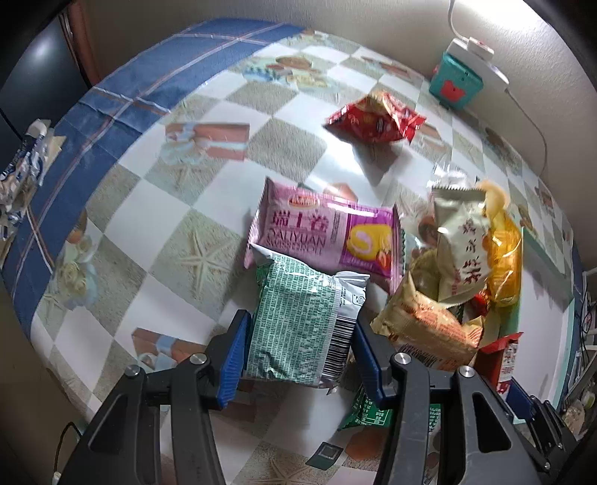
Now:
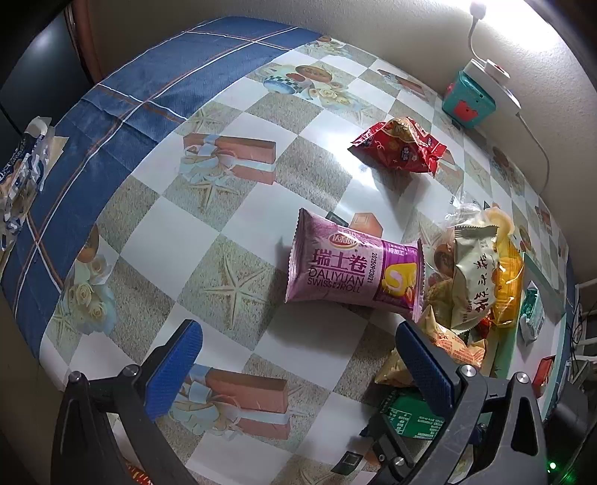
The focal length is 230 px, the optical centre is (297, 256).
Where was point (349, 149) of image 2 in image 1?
[324, 127]
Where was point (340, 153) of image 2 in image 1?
[314, 130]
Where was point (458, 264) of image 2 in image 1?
[440, 228]
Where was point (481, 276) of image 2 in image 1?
[470, 242]
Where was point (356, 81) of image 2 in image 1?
[337, 67]
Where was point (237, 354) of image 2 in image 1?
[201, 324]
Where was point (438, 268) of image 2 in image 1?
[424, 240]
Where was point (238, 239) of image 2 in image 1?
[207, 212]
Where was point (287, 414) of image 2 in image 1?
[252, 393]
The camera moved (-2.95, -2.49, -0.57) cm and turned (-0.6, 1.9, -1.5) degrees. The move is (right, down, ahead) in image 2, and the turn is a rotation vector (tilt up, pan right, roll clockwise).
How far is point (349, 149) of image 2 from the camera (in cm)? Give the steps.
Match in image 1: (324, 127)
Lens distortion: too large to triangulate
Estimated depth: about 21.1 cm
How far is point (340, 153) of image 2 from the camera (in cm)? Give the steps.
Match in image 1: (314, 130)
Lens distortion: too large to triangulate
Estimated depth: about 20.8 cm
